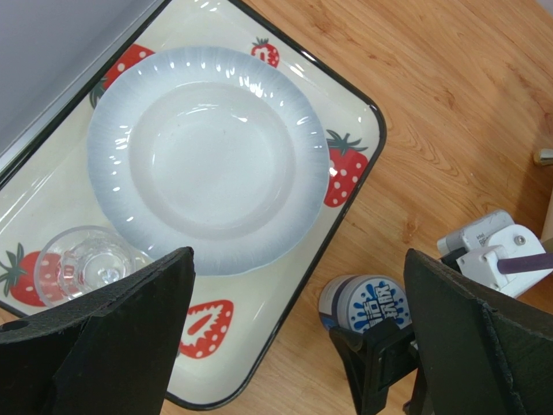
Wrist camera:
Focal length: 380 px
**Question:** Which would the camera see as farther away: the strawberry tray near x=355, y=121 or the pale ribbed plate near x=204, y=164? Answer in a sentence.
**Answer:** Given the strawberry tray near x=355, y=121 and the pale ribbed plate near x=204, y=164, the farther one from the lens is the strawberry tray.

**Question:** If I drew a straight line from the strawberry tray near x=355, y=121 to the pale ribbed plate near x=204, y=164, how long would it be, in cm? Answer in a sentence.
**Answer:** From the strawberry tray near x=355, y=121 to the pale ribbed plate near x=204, y=164 it is 17.4 centimetres.

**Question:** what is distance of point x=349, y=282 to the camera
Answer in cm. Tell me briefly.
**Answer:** The range from the camera to point x=349, y=282 is 31.0 centimetres.

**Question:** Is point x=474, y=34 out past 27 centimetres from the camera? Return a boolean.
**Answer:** true

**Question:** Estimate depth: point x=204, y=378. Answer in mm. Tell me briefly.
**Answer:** Point x=204, y=378 has a depth from the camera of 334 millimetres.

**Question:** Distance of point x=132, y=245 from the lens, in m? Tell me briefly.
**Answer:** Looking through the camera, point x=132, y=245 is about 0.303 metres away.

